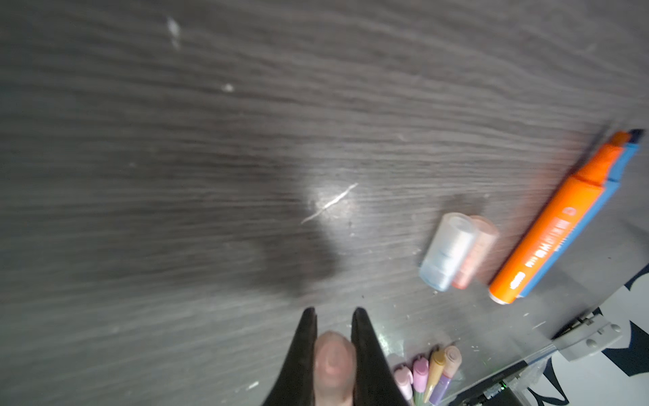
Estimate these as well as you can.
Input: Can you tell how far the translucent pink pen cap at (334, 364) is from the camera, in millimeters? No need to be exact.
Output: 65 mm
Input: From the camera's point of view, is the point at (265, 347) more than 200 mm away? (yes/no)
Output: no
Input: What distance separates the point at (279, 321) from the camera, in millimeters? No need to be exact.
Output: 105 mm
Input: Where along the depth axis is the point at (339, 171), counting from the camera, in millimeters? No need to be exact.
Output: 74 mm
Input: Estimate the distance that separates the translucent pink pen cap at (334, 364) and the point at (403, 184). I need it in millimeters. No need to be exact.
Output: 60 mm
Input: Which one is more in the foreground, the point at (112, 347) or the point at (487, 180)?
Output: the point at (112, 347)
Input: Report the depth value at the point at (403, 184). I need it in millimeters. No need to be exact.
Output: 88 mm
